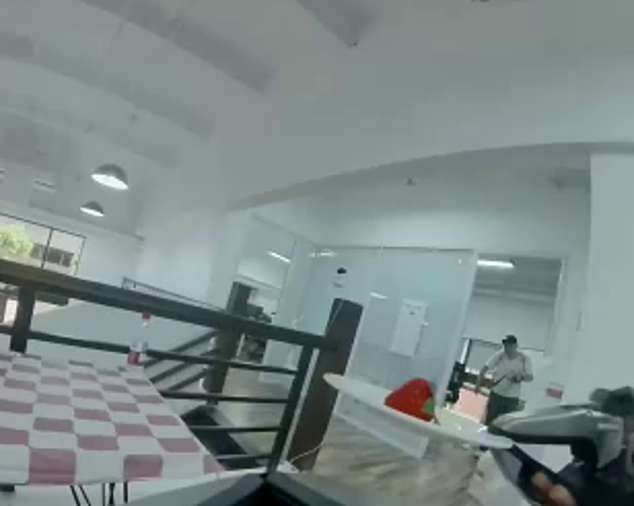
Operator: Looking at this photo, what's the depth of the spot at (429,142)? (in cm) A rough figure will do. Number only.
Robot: 203
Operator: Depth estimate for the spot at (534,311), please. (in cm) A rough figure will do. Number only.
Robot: 485
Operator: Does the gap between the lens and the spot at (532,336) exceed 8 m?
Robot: no
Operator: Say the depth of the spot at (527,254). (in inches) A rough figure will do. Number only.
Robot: 131
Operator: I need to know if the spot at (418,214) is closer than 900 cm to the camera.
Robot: yes
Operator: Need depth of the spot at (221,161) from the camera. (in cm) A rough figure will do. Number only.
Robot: 418
